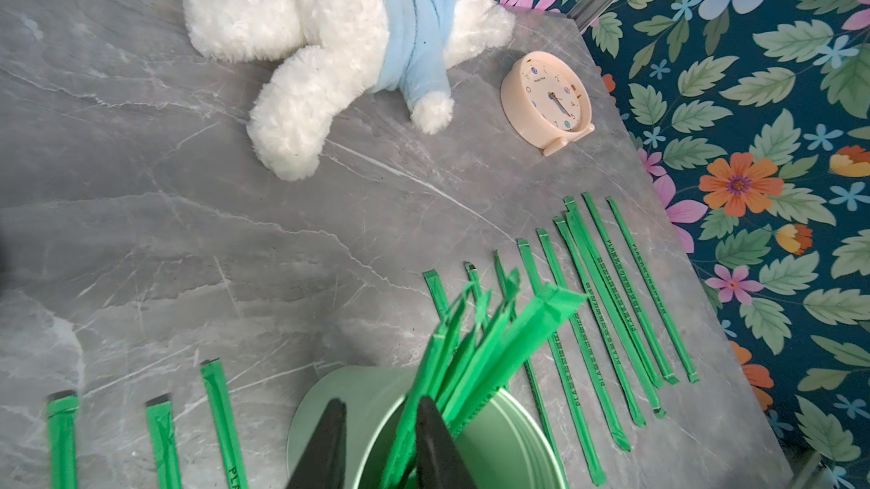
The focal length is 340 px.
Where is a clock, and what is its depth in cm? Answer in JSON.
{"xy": [546, 101], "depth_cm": 45.0}
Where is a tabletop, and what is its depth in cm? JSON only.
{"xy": [128, 181], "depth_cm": 26.3}
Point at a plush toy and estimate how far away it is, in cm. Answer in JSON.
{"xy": [337, 23], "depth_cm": 27.6}
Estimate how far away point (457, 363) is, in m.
0.126
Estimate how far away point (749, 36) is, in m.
0.473
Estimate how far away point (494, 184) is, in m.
0.405
